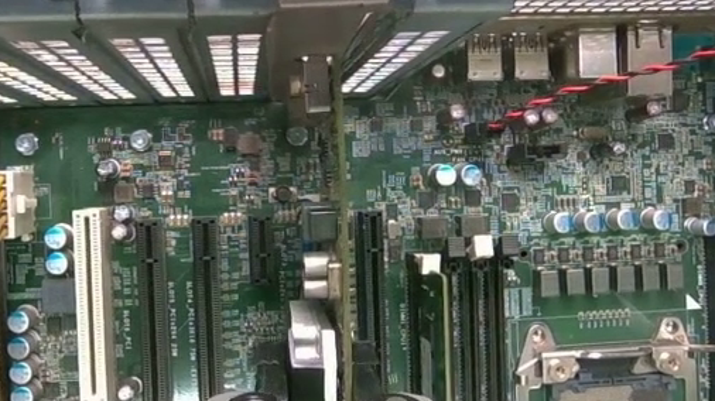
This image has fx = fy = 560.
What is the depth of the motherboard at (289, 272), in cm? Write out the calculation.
Actual size ≈ 27.4 cm
Endpoints: (6, 269), (705, 277)
Size in the image = √((705 − 6)² + (277 − 269)²) = 699 px
Distance = focal length × actual size ÷ size in the image = 560 × 27.4 ÷ 699 = 22.0 cm
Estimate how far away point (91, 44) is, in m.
0.120
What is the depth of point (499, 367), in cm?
21.5
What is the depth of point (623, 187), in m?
0.221
